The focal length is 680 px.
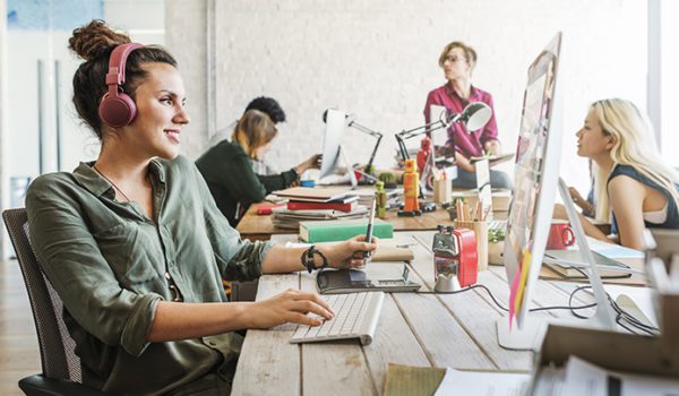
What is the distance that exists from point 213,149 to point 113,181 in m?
2.29

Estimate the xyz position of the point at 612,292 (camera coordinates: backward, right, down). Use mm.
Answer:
(-1416, 566, 196)

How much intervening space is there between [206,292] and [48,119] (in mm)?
5039

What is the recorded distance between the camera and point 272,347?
3.60 ft

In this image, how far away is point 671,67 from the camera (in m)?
5.66

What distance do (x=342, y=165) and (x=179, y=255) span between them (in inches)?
162

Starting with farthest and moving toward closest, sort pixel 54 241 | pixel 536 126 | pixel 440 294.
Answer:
1. pixel 440 294
2. pixel 54 241
3. pixel 536 126

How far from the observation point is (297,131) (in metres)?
6.40

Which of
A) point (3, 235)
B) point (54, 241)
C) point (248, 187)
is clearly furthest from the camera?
point (3, 235)

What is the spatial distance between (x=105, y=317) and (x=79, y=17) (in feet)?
18.4

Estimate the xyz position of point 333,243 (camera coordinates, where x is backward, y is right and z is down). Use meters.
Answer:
(-1.68, -0.02, 0.11)

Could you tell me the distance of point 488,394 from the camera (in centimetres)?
87

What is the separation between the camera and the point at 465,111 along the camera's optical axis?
10.0ft

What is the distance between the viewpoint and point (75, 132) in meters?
6.09

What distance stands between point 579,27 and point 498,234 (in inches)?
207

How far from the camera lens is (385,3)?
6.38 metres

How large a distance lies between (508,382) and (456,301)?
1.54 ft

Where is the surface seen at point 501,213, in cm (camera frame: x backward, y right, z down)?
(-281, 67, 6)

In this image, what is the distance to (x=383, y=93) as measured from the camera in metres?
6.39

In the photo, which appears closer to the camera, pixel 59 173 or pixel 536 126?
pixel 536 126

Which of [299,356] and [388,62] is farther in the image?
[388,62]

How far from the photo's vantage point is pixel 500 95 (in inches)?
255
